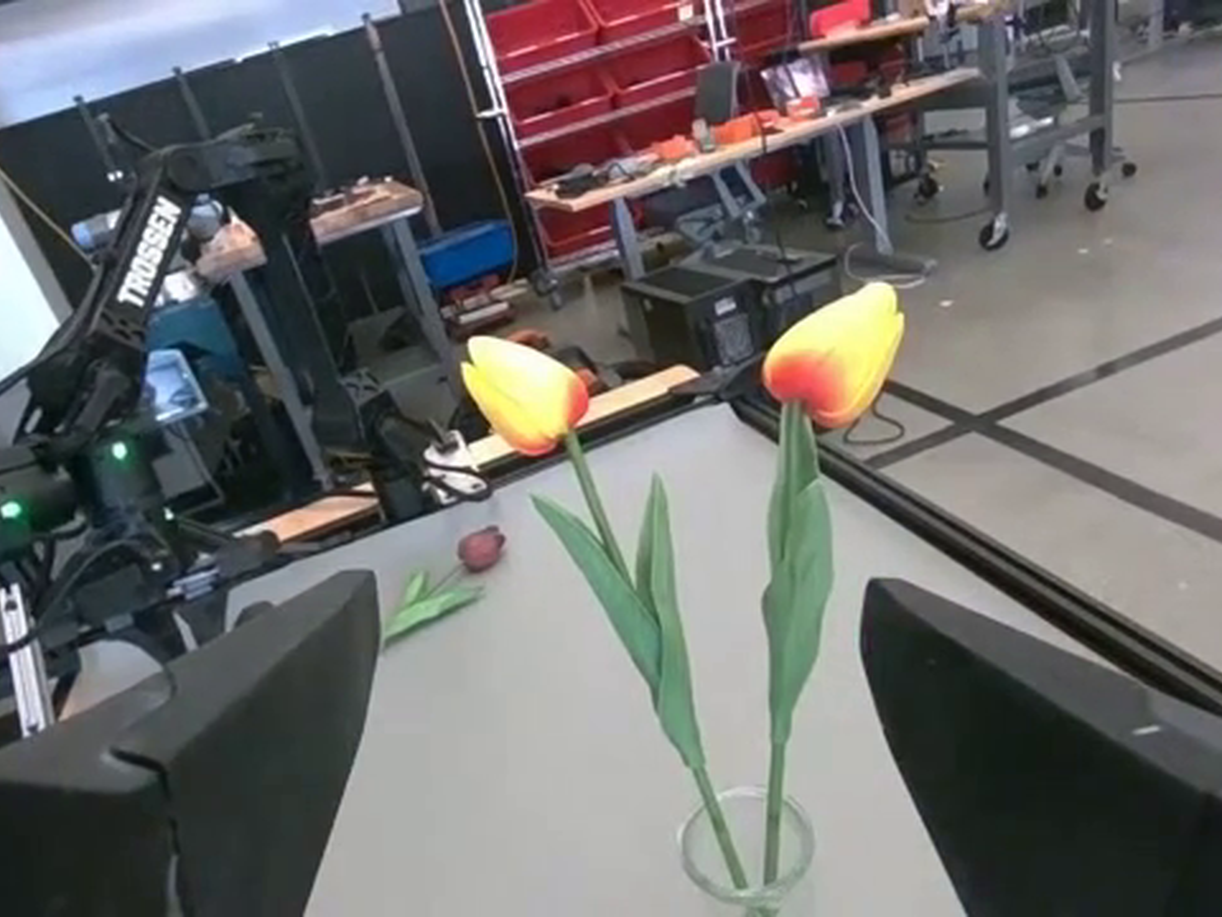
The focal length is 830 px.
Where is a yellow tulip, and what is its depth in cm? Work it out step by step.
Pixel: (528, 390)
Edge pixels: (470, 347), (568, 431)
Apparent size = sqrt((568 - 470)**2 + (431 - 347)**2) = 129 px
True size ~ 4.7 cm
Distance = focal length * true size / apparent size = 830 * 4.7 / 129 = 30.2 cm
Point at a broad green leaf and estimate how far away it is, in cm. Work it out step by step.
Pixel: (630, 615)
Edge pixels: (561, 507), (658, 666)
Apparent size = sqrt((658 - 561)**2 + (666 - 507)**2) = 186 px
True size ~ 6.5 cm
Distance = focal length * true size / apparent size = 830 * 6.5 / 186 = 29.0 cm
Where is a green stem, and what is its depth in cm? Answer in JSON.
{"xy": [574, 444], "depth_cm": 29.2}
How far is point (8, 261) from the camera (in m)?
4.151
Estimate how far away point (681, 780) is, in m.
0.486
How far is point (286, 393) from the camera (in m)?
2.756
